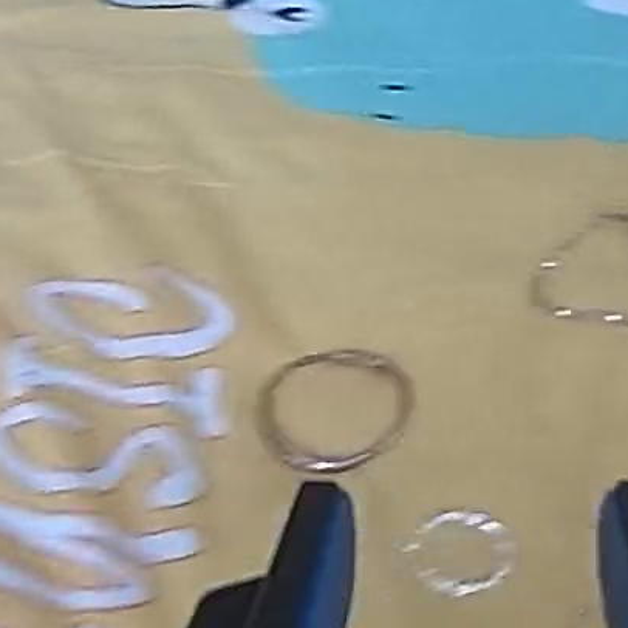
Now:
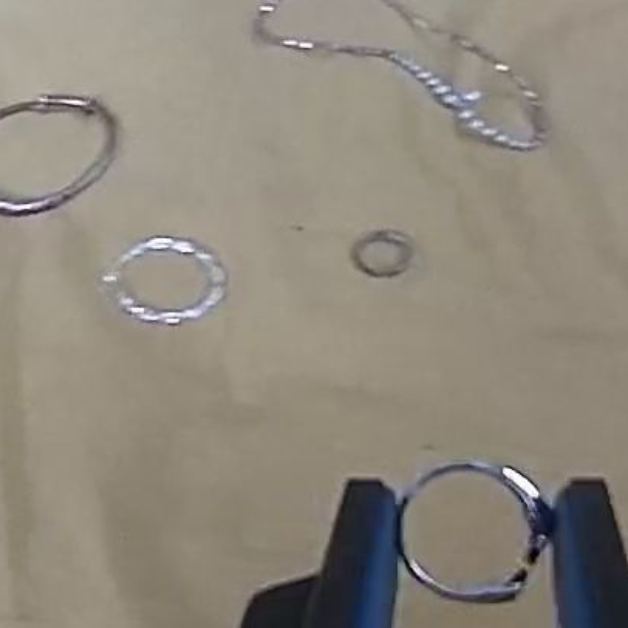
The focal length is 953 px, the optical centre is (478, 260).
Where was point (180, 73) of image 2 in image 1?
[465, 339]
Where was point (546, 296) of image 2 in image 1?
out of view
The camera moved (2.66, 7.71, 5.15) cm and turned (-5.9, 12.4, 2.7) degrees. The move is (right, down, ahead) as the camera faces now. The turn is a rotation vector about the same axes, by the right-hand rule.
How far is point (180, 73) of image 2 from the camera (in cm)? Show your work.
Match in image 1: (465, 339)
Lens distortion: too large to triangulate
Estimated depth ~ 40.4 cm
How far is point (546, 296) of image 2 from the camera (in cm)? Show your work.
Match in image 1: out of view, so can't triangulate
Estimated depth ~ 35.5 cm
